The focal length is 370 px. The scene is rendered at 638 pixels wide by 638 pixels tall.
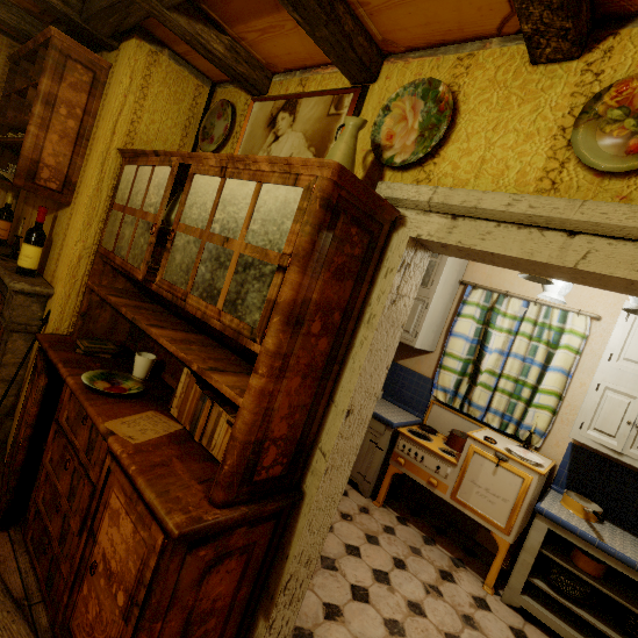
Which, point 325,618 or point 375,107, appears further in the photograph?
point 325,618

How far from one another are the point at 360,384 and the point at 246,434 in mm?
511

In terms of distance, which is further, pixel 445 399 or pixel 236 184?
pixel 445 399

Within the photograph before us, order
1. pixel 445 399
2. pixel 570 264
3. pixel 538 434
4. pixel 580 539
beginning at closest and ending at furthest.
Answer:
pixel 570 264 → pixel 580 539 → pixel 538 434 → pixel 445 399

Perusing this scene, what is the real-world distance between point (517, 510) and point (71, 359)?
324cm

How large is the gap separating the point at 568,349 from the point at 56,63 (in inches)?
166

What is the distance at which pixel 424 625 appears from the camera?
2.32 meters

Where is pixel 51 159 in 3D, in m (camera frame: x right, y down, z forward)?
(-1.66, -0.99, 2.40)

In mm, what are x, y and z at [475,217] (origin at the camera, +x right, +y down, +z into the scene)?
(562, -358, 1308)

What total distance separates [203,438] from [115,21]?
7.56 ft

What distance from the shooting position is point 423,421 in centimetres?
396

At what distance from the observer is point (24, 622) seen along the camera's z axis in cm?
163

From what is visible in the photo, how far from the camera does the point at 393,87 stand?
1.68 metres

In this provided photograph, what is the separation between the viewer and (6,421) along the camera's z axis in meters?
2.57

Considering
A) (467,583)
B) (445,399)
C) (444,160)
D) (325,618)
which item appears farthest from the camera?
(445,399)

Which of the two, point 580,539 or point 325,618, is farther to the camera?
point 580,539

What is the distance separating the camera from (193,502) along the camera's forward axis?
4.31 feet

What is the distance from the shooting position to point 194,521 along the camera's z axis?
4.03 feet

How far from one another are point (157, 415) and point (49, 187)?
5.56 feet

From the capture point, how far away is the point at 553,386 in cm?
319

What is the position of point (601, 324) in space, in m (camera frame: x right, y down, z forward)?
(2.46, 0.05, 3.14)

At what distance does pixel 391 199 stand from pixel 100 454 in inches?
64.8

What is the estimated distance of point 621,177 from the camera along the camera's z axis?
108 centimetres
